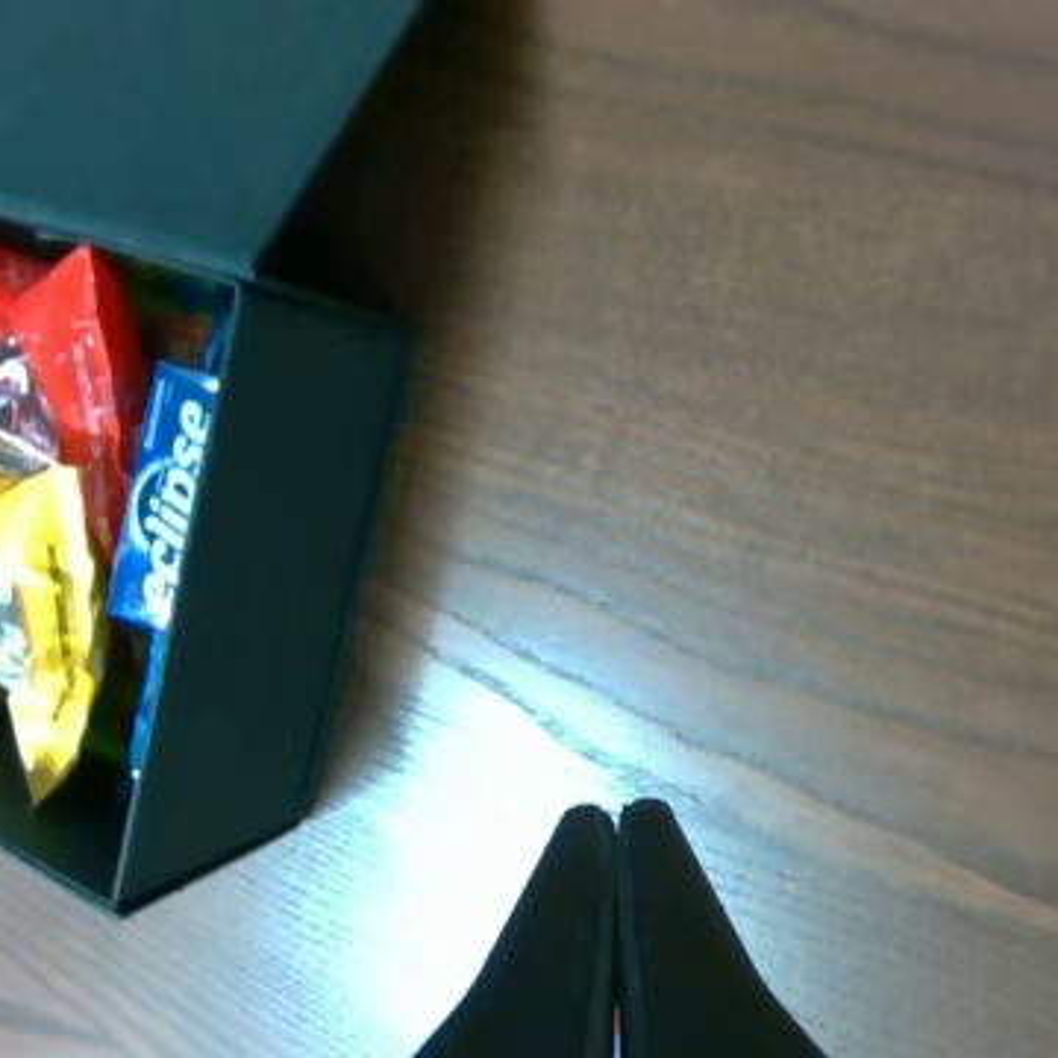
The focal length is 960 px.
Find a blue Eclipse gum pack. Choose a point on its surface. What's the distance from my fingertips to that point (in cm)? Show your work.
Where the fingertips would meet: at (600, 874), depth ~ 9.5 cm
Blue Eclipse gum pack: at (171, 454), depth ~ 27.1 cm
Ahead = object depth - fingertip depth = 27.1 - 9.5 = 17.6 cm
Right of the fingertips ~ -12.3 cm
Down from the fingertips ~ -5.5 cm
Total distance = sqrt(ahead**2 + right**2 + down**2) = sqrt(17.6**2 + (-12.3)**2 + (-5.5)**2) = 22.2 cm
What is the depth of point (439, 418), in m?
0.312
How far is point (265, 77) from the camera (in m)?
0.263
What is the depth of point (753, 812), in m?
0.280
